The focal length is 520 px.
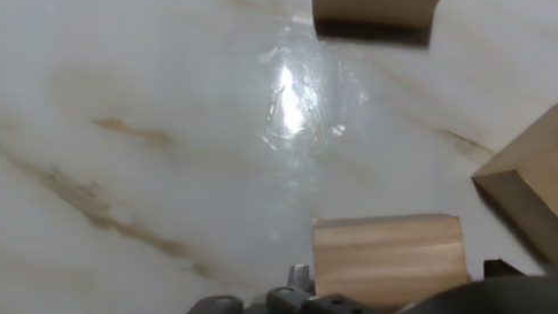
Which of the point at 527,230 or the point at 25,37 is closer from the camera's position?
the point at 527,230

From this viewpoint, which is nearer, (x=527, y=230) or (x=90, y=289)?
(x=527, y=230)

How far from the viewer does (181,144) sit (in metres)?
0.275

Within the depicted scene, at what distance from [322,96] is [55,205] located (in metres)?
0.149

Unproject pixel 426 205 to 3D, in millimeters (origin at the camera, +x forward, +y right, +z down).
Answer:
(264, 76, 25)

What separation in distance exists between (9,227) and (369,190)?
0.186 metres

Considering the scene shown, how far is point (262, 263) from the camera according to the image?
0.875ft

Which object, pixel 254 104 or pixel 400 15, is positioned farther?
pixel 254 104

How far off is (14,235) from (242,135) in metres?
0.127

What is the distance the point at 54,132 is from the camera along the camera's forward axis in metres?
0.280

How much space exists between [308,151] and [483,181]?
0.089m

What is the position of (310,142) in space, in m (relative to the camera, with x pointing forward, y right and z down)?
(0.271, 0.017, -0.008)

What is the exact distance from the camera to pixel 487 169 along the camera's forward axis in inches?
9.79

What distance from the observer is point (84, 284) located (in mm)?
271

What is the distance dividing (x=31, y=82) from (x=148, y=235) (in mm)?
103

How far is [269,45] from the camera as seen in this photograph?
0.277 metres

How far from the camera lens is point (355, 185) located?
0.877 ft

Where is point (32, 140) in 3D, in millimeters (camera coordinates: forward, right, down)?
(280, -128, -8)

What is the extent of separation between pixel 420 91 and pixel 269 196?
97 mm

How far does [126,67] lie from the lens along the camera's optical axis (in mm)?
281

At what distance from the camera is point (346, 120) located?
0.270m
